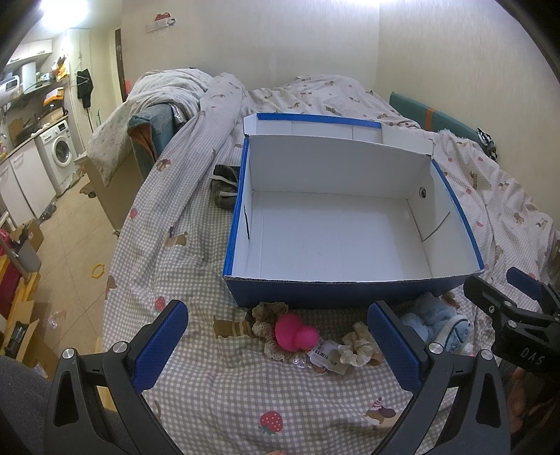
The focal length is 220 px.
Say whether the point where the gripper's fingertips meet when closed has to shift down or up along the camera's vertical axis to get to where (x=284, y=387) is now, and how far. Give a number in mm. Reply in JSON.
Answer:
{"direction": "down", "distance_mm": 119}

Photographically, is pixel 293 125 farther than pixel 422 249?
Yes

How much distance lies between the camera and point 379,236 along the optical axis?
0.35 meters

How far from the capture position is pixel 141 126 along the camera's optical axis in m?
0.39

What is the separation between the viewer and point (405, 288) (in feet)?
0.68

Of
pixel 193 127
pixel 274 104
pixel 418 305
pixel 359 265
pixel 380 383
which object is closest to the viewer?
pixel 380 383

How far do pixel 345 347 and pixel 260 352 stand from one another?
0.10 meters

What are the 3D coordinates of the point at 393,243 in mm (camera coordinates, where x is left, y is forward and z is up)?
(-204, 343, -8)

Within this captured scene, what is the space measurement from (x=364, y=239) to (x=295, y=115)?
0.36 meters

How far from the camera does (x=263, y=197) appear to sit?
1.282ft

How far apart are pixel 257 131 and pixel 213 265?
35.1 cm

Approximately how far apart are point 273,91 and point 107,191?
1.07 metres

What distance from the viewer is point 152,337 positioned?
0.07 metres

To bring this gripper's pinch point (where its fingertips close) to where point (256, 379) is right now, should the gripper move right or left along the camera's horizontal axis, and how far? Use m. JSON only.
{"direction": "left", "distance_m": 0.021}

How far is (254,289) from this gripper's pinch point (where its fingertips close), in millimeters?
84

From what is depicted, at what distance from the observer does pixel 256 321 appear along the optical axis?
25.0cm

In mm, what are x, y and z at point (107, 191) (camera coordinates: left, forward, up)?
(699, 669, 190)

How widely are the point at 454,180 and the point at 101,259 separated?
168.3 centimetres

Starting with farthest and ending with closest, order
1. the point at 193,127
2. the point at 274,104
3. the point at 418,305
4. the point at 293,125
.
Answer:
the point at 274,104 > the point at 193,127 > the point at 293,125 > the point at 418,305

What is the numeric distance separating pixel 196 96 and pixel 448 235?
1.02 meters

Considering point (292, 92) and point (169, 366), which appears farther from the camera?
point (292, 92)

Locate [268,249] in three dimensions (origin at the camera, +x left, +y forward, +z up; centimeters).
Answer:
(1.3, 33.5, -1.7)

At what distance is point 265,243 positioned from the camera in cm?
34.0

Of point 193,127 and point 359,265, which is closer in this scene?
point 359,265

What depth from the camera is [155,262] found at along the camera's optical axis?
0.32m

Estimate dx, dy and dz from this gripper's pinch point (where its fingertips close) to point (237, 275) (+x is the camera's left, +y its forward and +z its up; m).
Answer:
(0.044, 0.102, -0.006)

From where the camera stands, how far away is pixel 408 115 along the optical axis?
3.654 ft
